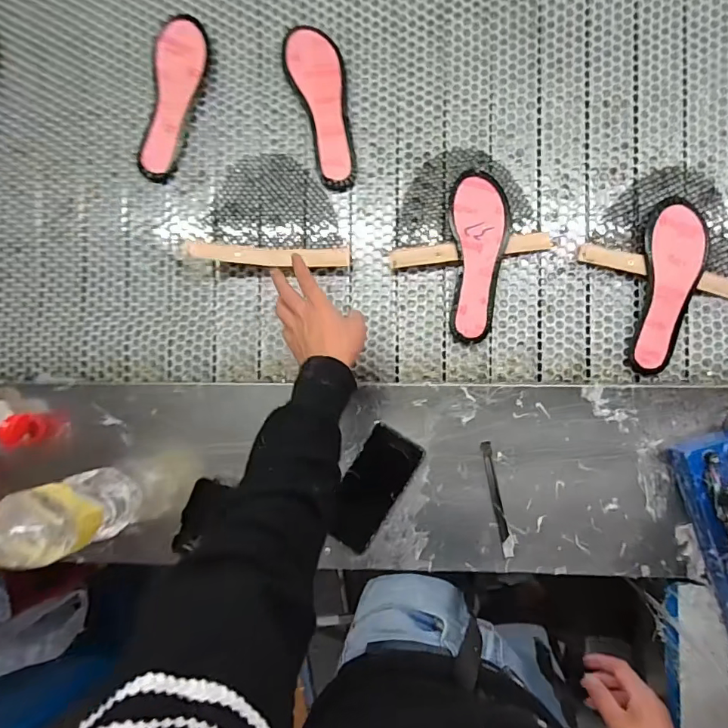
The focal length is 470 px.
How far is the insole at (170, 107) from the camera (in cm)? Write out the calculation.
Endpoints: (187, 15), (162, 181)
Physical size: about 24.1 cm
Apparent size = sqrt((187 - 162)^2 + (181 - 15)^2) = 168 px
Depth = focal length * physical size / apparent size = 470 * 24.1 / 168 = 67.4 cm
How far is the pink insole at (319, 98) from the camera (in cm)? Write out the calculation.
Endpoints: (297, 26), (351, 187)
Physical size: about 23.9 cm
Apparent size = sqrt((351 - 297)^2 + (187 - 26)^2) = 170 px
Depth = focal length * physical size / apparent size = 470 * 23.9 / 170 = 66.1 cm
